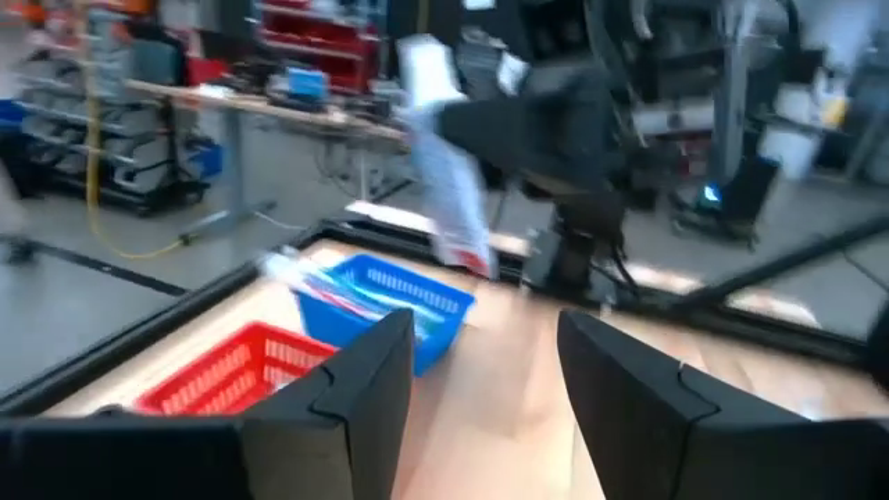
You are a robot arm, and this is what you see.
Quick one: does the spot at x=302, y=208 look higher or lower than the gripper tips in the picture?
Higher
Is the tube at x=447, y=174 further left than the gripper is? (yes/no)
Yes
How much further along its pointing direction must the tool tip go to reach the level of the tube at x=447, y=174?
Roughly 8.8 cm
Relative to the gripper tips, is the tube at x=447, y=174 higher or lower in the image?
Higher
